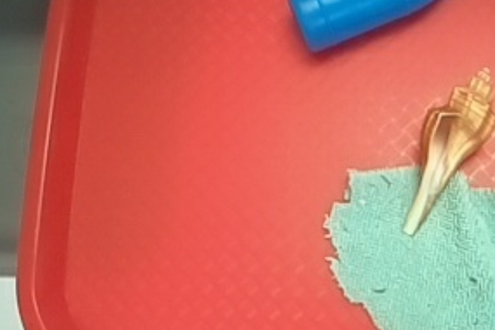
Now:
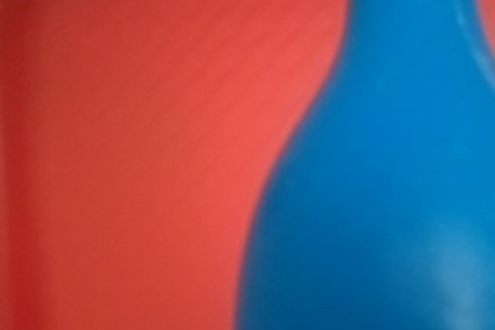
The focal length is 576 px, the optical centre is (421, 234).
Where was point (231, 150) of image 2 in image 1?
[214, 7]
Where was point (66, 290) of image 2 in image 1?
[103, 80]
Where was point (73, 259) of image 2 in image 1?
[110, 62]
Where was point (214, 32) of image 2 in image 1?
out of view
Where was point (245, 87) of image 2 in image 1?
out of view
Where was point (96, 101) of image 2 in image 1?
out of view
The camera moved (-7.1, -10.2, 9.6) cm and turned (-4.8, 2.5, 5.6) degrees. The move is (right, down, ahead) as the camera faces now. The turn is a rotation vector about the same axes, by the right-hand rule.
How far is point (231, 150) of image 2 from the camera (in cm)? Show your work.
Match in image 1: (214, 7)
Lens distortion: too large to triangulate
Estimated depth ~ 17.6 cm
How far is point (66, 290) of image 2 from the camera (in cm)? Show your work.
Match in image 1: (103, 80)
Lens distortion: too large to triangulate
Estimated depth ~ 17.2 cm
